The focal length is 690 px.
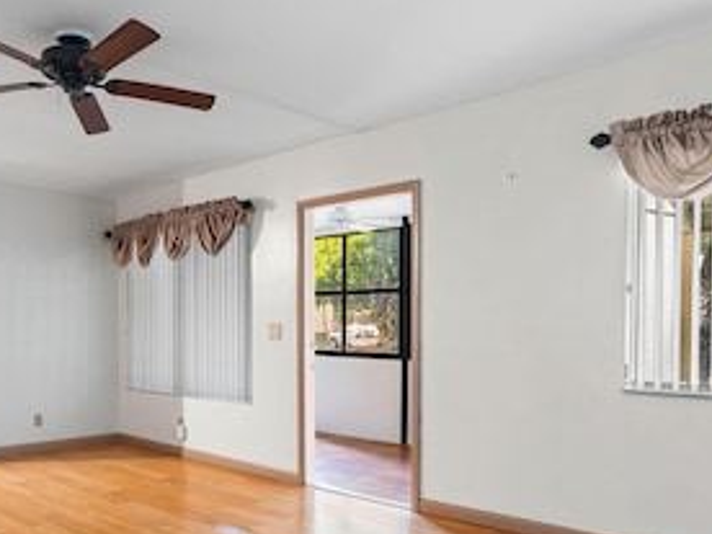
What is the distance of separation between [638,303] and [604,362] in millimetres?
329

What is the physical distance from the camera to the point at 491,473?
397cm

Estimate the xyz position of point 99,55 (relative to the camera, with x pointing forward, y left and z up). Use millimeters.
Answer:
(2778, 1059, 852)

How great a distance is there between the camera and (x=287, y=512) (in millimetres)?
4151

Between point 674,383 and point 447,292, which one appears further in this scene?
point 447,292

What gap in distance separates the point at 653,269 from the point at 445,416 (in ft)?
4.49

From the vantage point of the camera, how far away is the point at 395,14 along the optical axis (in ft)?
9.97

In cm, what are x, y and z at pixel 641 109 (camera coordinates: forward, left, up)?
(367, -133, 73)

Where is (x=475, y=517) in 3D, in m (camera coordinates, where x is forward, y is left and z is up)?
(3.99, -0.67, -1.46)

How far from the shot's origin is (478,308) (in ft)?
13.4

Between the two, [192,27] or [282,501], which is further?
[282,501]

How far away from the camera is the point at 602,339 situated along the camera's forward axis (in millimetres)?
3673

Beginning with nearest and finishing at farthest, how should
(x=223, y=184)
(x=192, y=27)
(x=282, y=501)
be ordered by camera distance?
(x=192, y=27)
(x=282, y=501)
(x=223, y=184)

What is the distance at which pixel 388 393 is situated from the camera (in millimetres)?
6914

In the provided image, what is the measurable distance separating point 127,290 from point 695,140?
490 cm

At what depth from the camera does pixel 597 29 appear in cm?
333

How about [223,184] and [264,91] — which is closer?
[264,91]

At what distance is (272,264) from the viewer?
5191 millimetres

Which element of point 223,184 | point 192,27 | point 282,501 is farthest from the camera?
point 223,184

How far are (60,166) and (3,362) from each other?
183cm

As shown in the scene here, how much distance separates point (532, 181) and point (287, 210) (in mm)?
1857

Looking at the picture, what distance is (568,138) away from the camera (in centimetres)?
386

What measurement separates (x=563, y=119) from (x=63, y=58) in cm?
250
